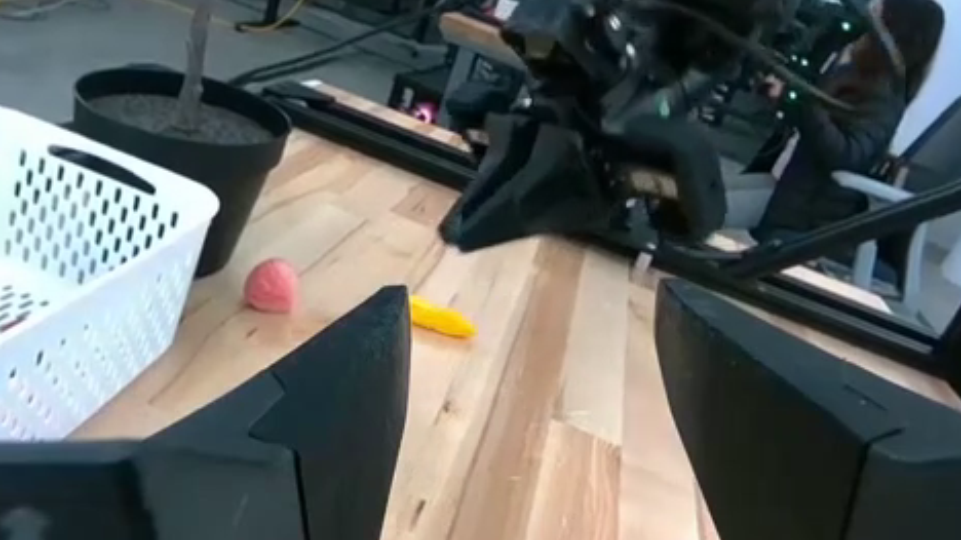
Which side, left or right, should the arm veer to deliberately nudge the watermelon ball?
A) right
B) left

B

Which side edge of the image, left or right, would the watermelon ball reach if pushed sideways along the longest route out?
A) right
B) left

A

